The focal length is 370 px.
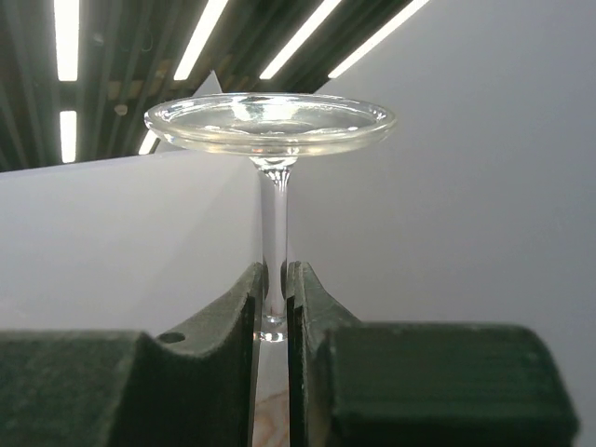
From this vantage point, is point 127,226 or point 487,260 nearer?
point 487,260

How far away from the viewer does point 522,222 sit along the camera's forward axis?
1.729ft

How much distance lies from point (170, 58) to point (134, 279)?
2.263m

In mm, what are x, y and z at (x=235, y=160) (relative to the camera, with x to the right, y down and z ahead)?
(-171, -178, 985)

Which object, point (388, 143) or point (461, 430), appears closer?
point (461, 430)

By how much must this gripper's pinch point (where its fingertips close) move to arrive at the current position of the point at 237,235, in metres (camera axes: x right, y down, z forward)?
(-0.149, 0.004, 0.800)

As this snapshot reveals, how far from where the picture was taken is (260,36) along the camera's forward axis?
269.9 cm

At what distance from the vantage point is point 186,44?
244.3 cm

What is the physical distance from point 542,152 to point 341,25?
8.921 ft

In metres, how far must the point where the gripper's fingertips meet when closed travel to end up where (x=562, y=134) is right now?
0.491

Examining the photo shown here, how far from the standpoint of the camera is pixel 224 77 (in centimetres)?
302.6

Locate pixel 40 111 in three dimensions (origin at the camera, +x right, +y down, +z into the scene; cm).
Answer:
(-188.7, -84.5, 264.6)

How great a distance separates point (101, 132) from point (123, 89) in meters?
0.664

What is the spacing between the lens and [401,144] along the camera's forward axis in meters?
0.675

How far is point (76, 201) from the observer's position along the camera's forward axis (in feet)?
2.599

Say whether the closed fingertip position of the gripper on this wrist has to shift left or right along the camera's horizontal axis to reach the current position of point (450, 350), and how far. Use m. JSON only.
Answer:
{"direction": "right", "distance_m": 0.022}

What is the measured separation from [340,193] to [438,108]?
29.2cm

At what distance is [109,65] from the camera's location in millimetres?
2418

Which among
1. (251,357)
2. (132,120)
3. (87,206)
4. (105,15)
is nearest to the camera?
(251,357)

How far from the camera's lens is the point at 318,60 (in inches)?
123.00

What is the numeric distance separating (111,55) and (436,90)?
7.946 ft

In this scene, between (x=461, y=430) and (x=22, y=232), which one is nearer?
(x=461, y=430)

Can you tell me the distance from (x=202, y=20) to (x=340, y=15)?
105.3 centimetres

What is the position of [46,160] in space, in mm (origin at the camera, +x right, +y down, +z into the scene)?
(-2269, -595, 3255)

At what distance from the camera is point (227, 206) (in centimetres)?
95.1

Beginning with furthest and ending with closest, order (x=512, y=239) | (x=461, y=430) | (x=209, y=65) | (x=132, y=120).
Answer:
1. (x=132, y=120)
2. (x=209, y=65)
3. (x=512, y=239)
4. (x=461, y=430)

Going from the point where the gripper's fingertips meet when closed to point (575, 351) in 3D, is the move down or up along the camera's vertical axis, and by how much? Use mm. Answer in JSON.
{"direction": "down", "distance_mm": 156}
